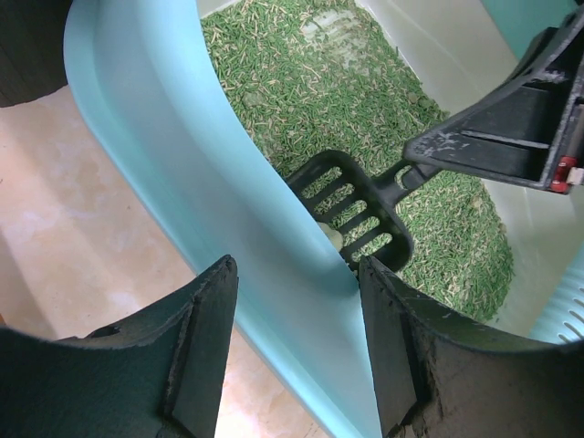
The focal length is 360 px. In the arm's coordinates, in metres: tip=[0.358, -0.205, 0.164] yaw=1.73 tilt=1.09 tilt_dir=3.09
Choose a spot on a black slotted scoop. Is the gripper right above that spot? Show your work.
Black slotted scoop: pixel (384, 191)
Going straight down, the gripper lands at: (299, 265)
Offset right in the picture: about 0.084 m
Offset up in the picture: about 0.053 m
Picture right, in the arm's axes = (cos(yaw), sin(yaw)) = (cos(1.73), sin(1.73)) = (-0.159, 0.987)
Picture up, in the arm's axes = (-sin(yaw), cos(yaw)) = (-0.987, -0.159)
Move = offset right * picture right + offset up * picture up = 0.084 * (-0.159, 0.987) + 0.053 * (-0.987, -0.159) = (-0.066, 0.074) m
New position = tip + move = (0.358, -0.205) + (-0.066, 0.074) = (0.292, -0.131) m
Length of the move = sqrt((-0.066)^2 + 0.074^2) = 0.099 m
Lined up (within 0.02 m)? 0.099 >= 0.02, so no
